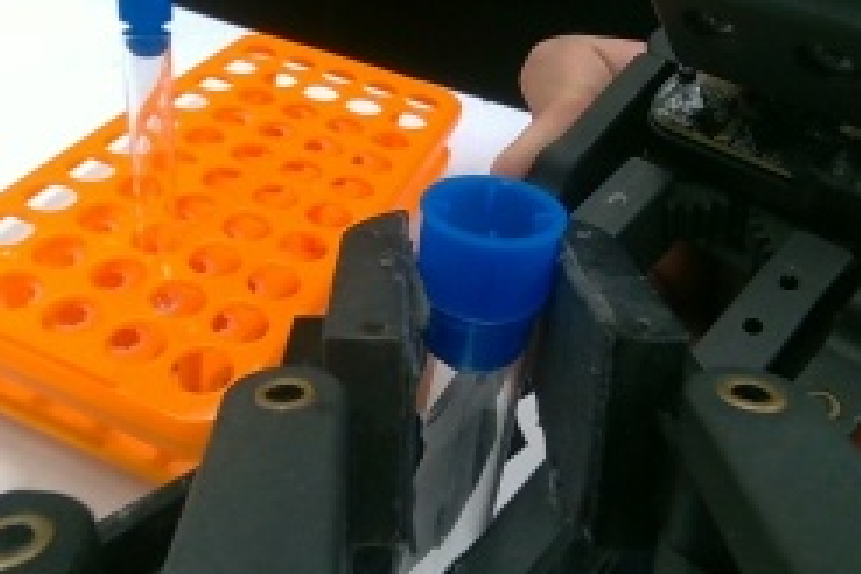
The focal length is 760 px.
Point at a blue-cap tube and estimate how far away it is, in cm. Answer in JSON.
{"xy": [470, 260], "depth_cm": 8.9}
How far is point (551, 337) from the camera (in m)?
0.094
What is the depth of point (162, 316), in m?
0.240
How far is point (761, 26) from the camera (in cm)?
10.9
